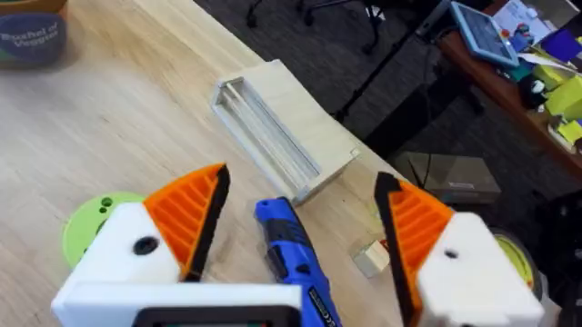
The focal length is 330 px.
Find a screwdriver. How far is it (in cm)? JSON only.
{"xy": [293, 256], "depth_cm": 35.4}
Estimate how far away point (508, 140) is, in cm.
260.4
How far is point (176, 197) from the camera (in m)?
0.174
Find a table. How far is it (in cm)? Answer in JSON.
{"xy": [82, 127], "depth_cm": 37.0}
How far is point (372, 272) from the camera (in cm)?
40.7
